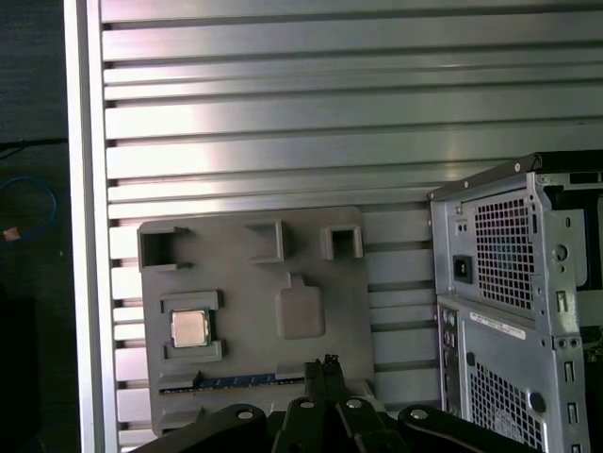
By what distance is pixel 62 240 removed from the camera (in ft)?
3.960

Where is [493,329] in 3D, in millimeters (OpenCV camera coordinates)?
(135, 70, 261)

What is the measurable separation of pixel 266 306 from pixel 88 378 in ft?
0.622

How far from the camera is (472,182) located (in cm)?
28.1

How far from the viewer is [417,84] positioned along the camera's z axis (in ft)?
1.248

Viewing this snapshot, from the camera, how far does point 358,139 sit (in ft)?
1.235

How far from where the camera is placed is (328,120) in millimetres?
376

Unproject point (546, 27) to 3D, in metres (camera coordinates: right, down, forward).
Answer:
(0.257, -0.213, 0.386)

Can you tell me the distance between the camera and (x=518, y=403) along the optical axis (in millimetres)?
239

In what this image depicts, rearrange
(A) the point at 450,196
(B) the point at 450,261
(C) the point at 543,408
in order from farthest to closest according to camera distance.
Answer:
(B) the point at 450,261
(A) the point at 450,196
(C) the point at 543,408

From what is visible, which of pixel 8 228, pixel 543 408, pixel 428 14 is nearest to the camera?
pixel 543 408

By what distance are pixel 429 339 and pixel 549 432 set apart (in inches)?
6.49

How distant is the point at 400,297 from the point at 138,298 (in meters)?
0.261

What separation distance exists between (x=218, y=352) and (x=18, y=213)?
1.224m

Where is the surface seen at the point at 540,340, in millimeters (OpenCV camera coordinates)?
(136, 62, 210)

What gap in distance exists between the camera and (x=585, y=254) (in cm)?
20.6

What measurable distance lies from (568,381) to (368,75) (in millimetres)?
310

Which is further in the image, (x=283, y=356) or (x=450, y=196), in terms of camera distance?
(x=283, y=356)

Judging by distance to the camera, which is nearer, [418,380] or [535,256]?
[535,256]

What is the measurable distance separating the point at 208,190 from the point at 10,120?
1.261 m

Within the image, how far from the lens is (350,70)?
0.379 metres

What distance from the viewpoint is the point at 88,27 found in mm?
377
